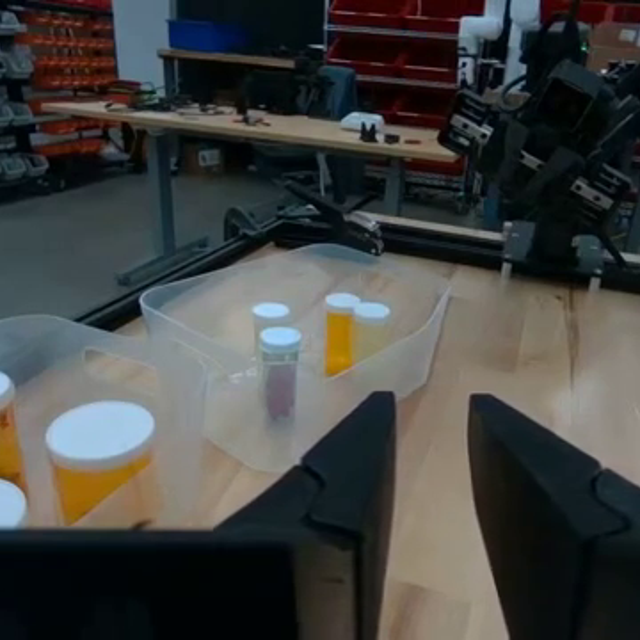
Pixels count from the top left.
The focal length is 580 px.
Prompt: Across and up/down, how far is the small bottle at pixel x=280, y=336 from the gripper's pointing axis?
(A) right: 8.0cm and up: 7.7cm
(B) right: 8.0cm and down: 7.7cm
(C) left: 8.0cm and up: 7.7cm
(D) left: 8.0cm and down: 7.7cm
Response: (D) left: 8.0cm and down: 7.7cm

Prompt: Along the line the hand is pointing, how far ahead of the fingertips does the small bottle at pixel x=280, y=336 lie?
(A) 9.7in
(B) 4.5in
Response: (A) 9.7in

